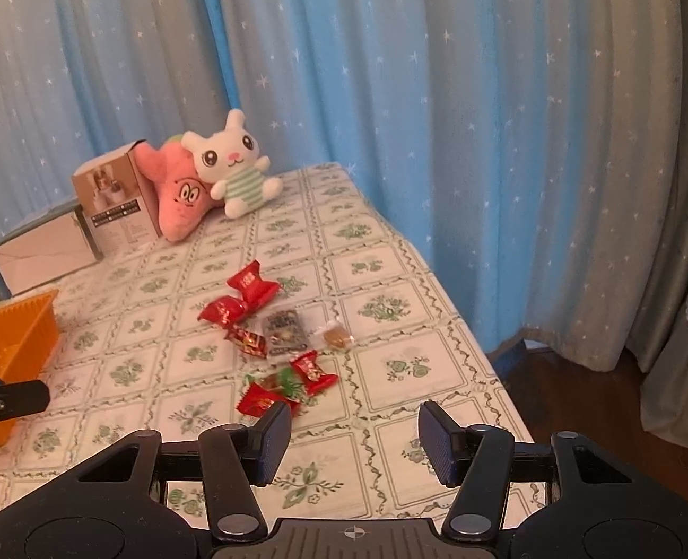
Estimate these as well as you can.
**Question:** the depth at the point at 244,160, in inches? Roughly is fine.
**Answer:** It's roughly 26 inches from the lens.

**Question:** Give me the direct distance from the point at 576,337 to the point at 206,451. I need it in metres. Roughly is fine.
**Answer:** Looks like 1.31 metres.

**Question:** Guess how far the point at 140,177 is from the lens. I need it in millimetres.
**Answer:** Somewhere near 654 millimetres.

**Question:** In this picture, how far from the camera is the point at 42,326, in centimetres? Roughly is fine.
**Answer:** I'd say 44 centimetres.

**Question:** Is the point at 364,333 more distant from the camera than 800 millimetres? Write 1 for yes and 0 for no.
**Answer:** 0

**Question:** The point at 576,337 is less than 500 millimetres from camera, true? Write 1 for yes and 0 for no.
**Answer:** 0

